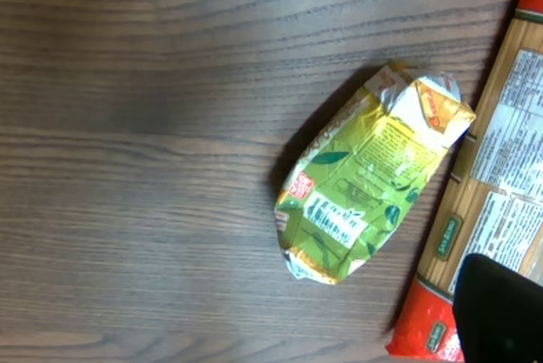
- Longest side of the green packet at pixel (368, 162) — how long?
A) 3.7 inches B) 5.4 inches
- B) 5.4 inches
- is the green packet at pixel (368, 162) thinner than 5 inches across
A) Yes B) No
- A) Yes
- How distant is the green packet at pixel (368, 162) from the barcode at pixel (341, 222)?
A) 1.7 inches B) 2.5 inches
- A) 1.7 inches
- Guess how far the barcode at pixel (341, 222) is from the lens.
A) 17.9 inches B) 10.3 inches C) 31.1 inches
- B) 10.3 inches
